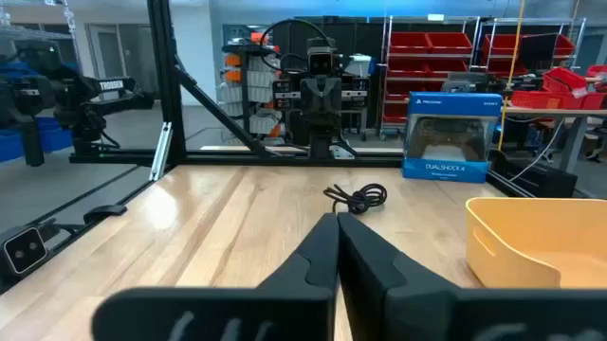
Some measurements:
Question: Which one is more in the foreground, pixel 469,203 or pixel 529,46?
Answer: I'd say pixel 469,203.

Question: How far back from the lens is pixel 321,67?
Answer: Somewhere near 22.6 in.

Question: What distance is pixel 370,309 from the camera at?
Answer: Roughly 2.6 in.

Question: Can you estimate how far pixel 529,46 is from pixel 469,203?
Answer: Approximately 159.2 in.

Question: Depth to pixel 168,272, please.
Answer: It's 14.6 in away.

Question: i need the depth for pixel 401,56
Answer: It's about 161.0 in away.

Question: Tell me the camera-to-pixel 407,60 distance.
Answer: About 162.9 in from the camera.

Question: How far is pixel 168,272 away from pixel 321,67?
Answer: That's roughly 16.7 in.

